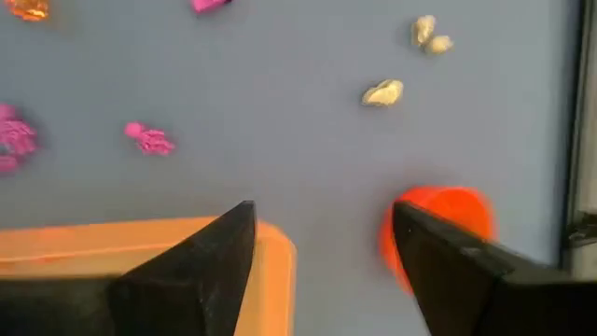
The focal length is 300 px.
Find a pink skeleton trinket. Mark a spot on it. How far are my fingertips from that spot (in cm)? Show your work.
Where the fingertips would meet: at (326, 218), depth ≈ 10.9 cm
Pink skeleton trinket: at (154, 144), depth ≈ 22.6 cm
Ahead = object depth - fingertip depth = 22.6 - 10.9 = 11.7 cm
Right of the fingertips ≈ -11.7 cm
Down from the fingertips ≈ -3.6 cm
Straight-line distance = sqrt(ahead^2 + right^2 + down^2) = sqrt(11.7^2 + (-11.7)^2 + (-3.6)^2) = 16.9 cm
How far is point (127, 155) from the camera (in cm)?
23.1
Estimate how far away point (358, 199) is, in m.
0.299
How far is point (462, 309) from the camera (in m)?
0.071
